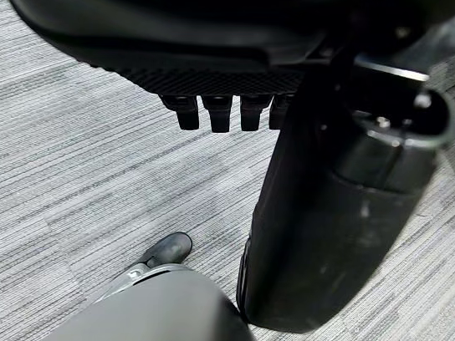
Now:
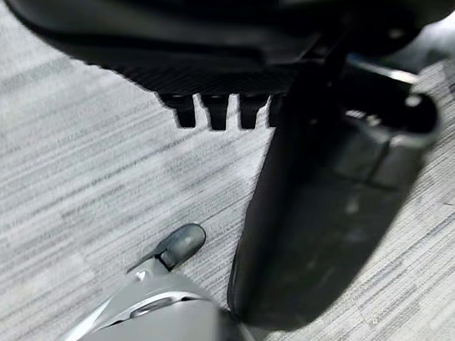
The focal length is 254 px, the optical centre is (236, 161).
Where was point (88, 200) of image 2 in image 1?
[75, 207]
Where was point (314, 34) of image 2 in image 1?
on the gripper
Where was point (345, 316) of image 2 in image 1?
[328, 325]
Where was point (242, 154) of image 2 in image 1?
[229, 165]
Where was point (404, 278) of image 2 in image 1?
[383, 287]
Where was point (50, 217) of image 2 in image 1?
[36, 225]
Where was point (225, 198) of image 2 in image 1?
[212, 207]
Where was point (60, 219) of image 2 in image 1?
[46, 227]
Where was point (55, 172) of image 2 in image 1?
[43, 180]
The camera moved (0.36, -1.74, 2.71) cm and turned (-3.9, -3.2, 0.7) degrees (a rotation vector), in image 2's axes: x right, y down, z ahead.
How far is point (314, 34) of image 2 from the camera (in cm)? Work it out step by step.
Match in image 1: it moves with the camera, so can't triangulate
Estimated depth ≈ 5.2 cm
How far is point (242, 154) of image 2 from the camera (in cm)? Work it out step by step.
Match in image 1: (229, 165)
Lens distortion: small
Corrected for the turn = (229, 165) rotated by (3.9, 3.2, -0.7) degrees = (243, 148)
Parallax in y = 148 - 154 = -6 px, too small to triangulate
Estimated depth ≈ 63.4 cm
